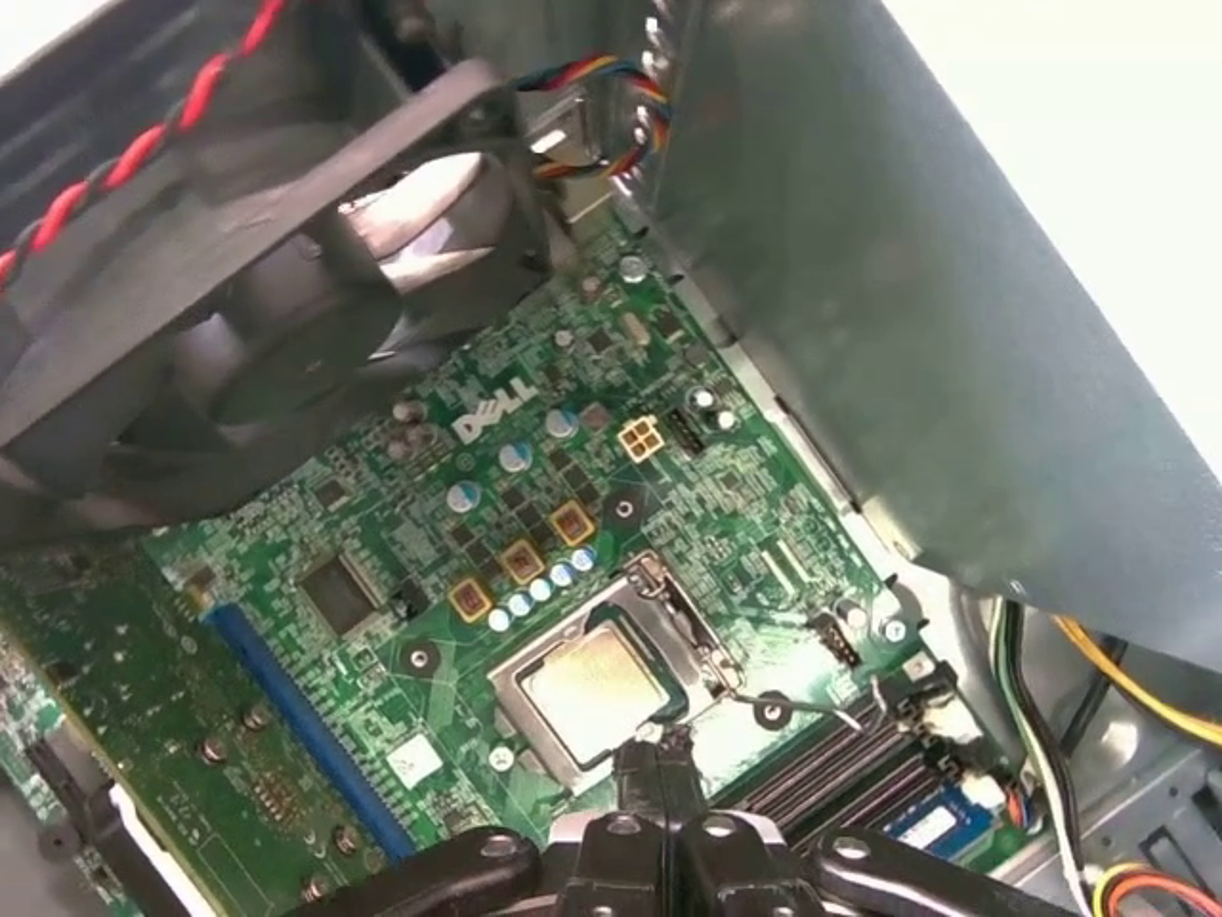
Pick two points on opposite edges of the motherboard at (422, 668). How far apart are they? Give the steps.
True span ≈ 18.4 cm
Opposite edges: (154, 829), (793, 447)
Span in the image = √((793 - 154)² + (829 - 447)²) = 744 px
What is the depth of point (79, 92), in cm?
7.3
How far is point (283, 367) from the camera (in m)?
0.120
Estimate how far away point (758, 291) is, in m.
0.186
